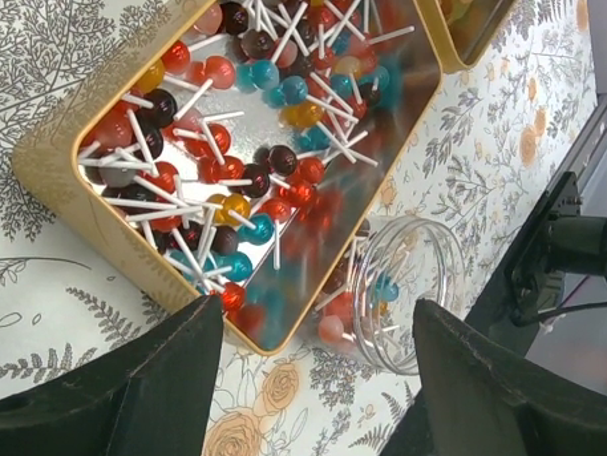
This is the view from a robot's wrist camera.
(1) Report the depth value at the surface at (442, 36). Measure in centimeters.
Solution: 28.5
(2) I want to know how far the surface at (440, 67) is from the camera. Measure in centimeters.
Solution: 28.7
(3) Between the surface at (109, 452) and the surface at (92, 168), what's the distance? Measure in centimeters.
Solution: 14.1
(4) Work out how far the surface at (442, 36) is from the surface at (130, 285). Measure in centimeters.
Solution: 20.7
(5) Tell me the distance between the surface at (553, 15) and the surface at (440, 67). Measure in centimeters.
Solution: 33.5
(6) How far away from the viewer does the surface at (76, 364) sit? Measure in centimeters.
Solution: 20.4
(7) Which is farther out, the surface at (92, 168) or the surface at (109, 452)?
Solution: surface at (92, 168)
